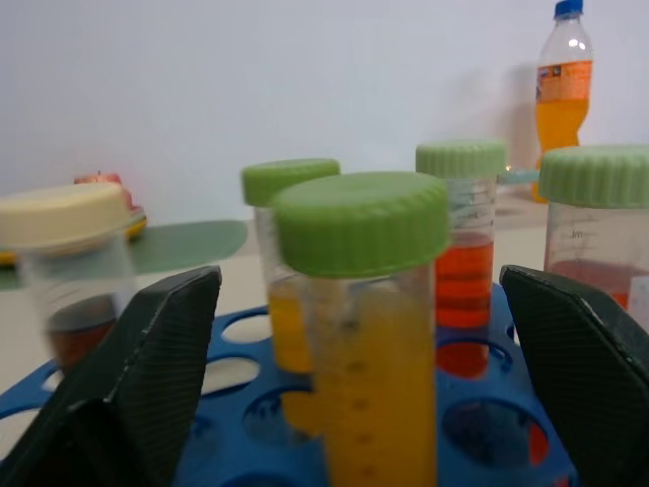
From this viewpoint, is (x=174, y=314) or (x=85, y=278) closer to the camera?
(x=174, y=314)

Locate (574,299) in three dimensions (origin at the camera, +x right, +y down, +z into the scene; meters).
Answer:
(0.045, 0.010, 0.073)

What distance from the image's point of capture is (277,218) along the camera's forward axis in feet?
0.243

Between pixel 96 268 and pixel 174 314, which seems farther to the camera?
pixel 96 268

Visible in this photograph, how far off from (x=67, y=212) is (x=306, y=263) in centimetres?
8.3

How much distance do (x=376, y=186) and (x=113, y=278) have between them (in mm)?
98

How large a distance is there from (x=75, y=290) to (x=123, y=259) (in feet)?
0.061

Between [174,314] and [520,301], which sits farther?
[520,301]

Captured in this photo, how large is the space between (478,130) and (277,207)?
1.935 ft

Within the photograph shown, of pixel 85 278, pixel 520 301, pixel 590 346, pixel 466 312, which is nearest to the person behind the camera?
pixel 590 346

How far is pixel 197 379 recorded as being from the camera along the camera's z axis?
0.081 m

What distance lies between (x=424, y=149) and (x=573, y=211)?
6.2 centimetres

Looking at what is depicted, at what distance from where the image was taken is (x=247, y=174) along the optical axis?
0.132m

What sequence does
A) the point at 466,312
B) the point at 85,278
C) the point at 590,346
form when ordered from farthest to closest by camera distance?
the point at 466,312
the point at 85,278
the point at 590,346

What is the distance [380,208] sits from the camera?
0.219 feet

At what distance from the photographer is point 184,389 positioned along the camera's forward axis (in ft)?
0.244

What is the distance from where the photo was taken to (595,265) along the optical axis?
10.1 cm

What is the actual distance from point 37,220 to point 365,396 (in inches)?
3.92

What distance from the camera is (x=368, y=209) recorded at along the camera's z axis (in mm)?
67

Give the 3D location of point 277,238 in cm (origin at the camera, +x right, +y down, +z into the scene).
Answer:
(-0.9, -0.1, 7.6)

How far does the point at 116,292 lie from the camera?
132mm

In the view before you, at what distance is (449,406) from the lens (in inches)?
4.52

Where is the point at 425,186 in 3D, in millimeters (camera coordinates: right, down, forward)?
(18, -11, 73)
